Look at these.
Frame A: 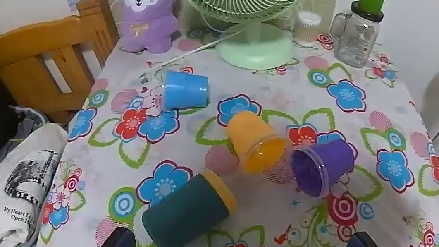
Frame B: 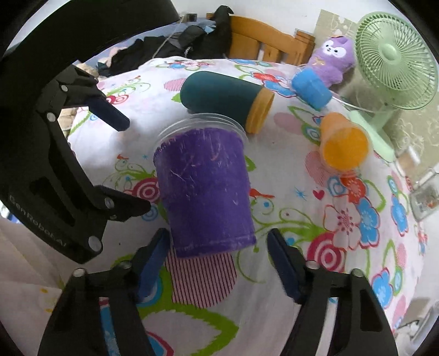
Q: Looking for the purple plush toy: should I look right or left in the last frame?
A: right
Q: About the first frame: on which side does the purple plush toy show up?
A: left
